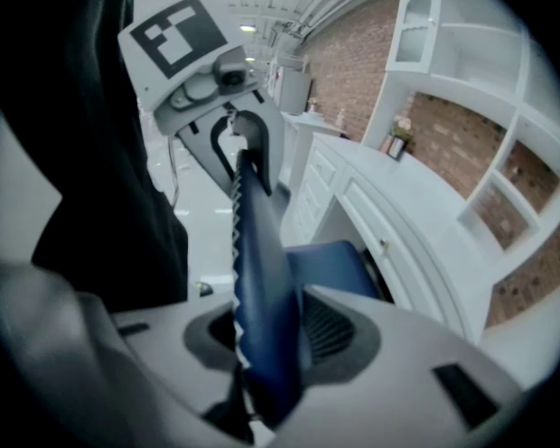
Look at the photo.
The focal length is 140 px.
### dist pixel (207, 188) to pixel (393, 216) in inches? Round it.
66

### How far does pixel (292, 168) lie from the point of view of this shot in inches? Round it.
57

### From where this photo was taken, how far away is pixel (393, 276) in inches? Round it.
11

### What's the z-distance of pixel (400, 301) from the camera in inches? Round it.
9

